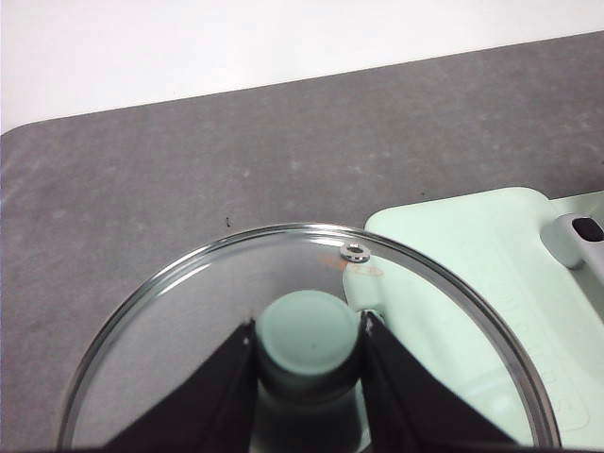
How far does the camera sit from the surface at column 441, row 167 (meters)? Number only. 0.533
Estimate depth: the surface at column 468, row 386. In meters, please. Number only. 0.163
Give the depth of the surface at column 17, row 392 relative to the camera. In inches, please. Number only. 15.2
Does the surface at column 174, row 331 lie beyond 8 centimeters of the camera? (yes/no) yes
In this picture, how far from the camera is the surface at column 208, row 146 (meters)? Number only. 0.596
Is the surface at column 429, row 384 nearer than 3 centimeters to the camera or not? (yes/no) no
